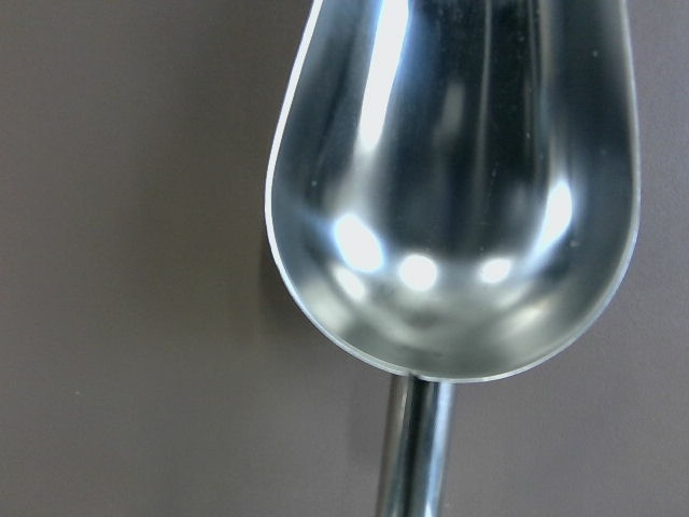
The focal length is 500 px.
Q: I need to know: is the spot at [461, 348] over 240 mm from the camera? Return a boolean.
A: false
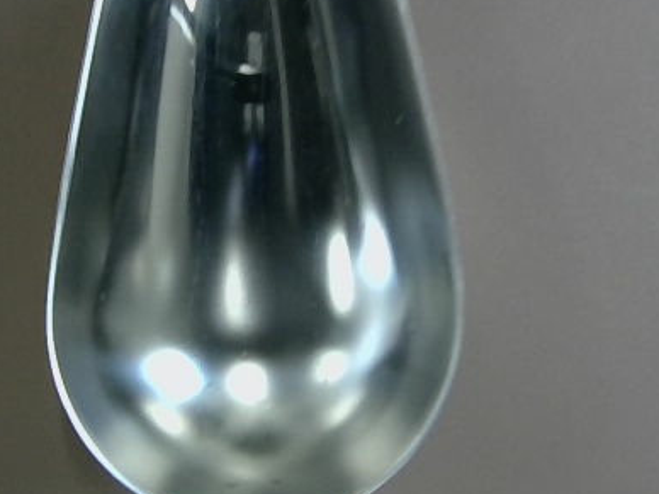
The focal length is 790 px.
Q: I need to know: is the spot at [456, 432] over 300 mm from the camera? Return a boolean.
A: false
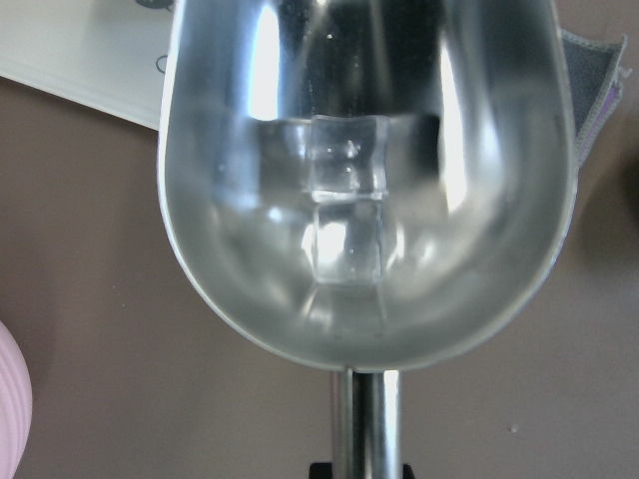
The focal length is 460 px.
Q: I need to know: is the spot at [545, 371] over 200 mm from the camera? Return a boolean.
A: true
